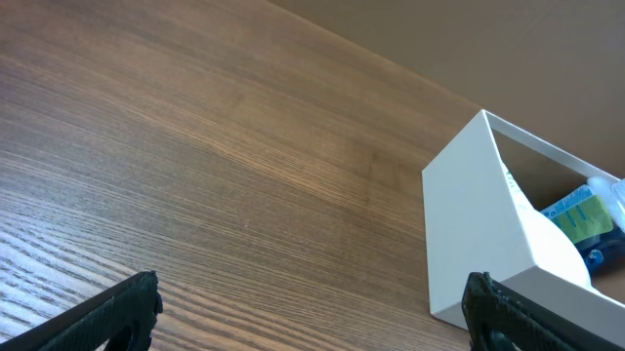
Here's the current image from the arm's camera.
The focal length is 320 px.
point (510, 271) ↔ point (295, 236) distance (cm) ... 16
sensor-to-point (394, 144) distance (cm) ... 41
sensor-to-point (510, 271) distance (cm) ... 21
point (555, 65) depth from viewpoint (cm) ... 54
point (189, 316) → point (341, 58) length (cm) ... 44
